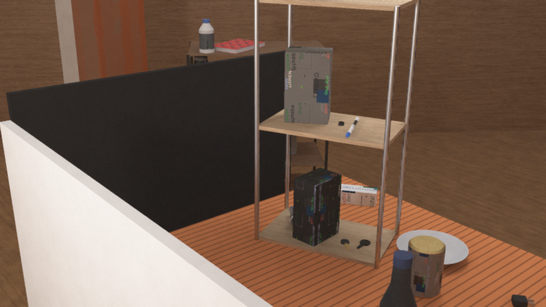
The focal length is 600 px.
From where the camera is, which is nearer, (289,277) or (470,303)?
(470,303)

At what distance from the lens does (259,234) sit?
146.5cm

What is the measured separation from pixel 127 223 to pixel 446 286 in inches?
29.97

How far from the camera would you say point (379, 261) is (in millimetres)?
1330

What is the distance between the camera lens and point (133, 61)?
2890mm

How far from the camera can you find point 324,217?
1.410 m

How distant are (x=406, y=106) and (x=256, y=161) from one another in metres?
0.364

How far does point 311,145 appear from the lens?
2.965 meters

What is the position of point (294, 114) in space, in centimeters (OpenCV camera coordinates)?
(4.8, -8.8, 137.3)

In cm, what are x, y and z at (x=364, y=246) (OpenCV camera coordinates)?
(21.5, 21.8, 141.3)

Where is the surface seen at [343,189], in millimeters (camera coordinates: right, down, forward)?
(194, 98, 1648)

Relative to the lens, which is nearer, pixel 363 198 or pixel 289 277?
pixel 289 277

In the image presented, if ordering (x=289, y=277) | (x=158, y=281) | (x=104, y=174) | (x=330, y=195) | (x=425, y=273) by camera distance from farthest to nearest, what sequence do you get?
(x=104, y=174)
(x=330, y=195)
(x=289, y=277)
(x=425, y=273)
(x=158, y=281)

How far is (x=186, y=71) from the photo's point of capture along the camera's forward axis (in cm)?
167.6

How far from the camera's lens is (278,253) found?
1.398m

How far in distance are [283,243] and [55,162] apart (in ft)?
2.063

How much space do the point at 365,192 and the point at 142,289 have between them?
36.83 inches

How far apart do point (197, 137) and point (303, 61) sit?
0.544 meters

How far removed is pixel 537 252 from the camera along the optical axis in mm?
2678

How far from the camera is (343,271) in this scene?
1326mm

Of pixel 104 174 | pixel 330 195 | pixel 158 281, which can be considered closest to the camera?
pixel 158 281

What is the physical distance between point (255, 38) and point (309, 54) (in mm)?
125

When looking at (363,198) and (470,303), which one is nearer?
(470,303)
